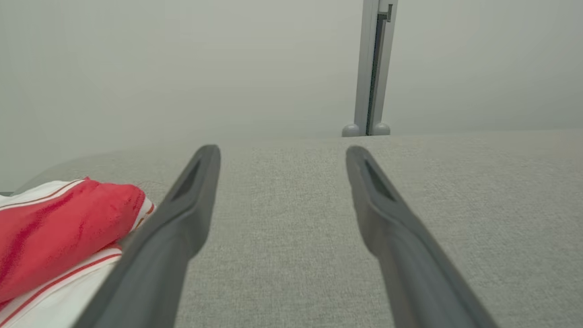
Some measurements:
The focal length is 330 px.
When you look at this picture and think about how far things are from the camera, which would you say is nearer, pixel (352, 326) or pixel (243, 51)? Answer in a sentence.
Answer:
The closer one is pixel (352, 326).
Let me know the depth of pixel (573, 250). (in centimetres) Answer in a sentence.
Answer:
The camera is 25.7 cm from pixel (573, 250).
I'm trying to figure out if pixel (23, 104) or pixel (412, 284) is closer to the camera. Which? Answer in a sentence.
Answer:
Pixel (412, 284) is nearer.
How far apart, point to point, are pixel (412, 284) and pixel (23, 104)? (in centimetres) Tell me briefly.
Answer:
Close to 89.9 cm.
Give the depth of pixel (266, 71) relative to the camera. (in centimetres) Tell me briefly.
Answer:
67.7 cm.
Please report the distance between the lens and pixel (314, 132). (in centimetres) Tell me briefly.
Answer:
75.8 cm or so.
